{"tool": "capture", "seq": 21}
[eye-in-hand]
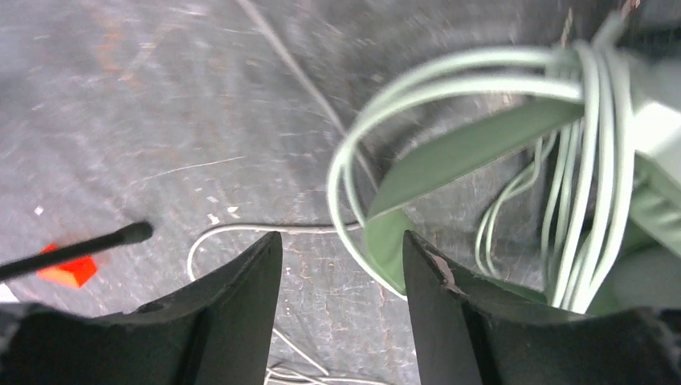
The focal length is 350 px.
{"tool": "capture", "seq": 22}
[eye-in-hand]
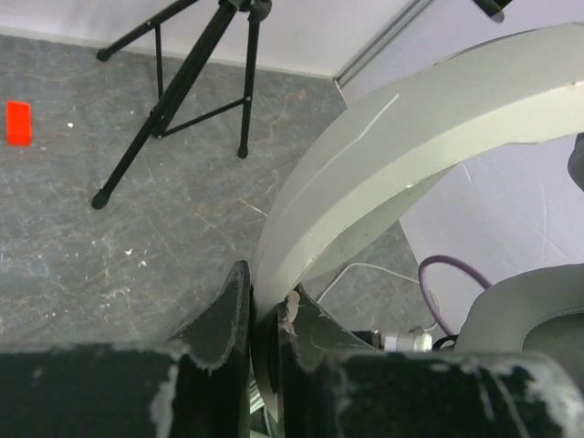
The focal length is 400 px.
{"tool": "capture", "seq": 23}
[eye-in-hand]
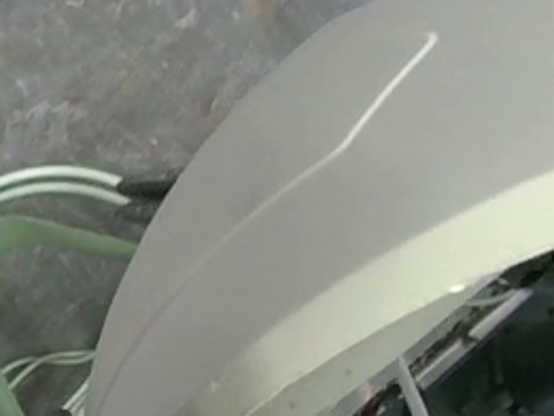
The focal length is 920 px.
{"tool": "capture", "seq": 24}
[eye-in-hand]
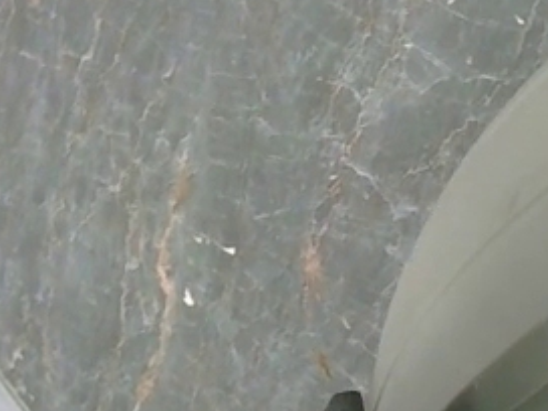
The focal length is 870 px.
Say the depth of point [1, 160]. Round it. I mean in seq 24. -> 63 cm
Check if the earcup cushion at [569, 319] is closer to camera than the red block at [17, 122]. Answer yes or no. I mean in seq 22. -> Yes
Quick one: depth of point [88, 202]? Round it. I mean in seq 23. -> 56 cm
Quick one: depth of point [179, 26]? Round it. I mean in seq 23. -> 64 cm
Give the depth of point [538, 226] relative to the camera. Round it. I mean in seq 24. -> 8 cm
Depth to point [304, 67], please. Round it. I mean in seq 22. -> 92 cm
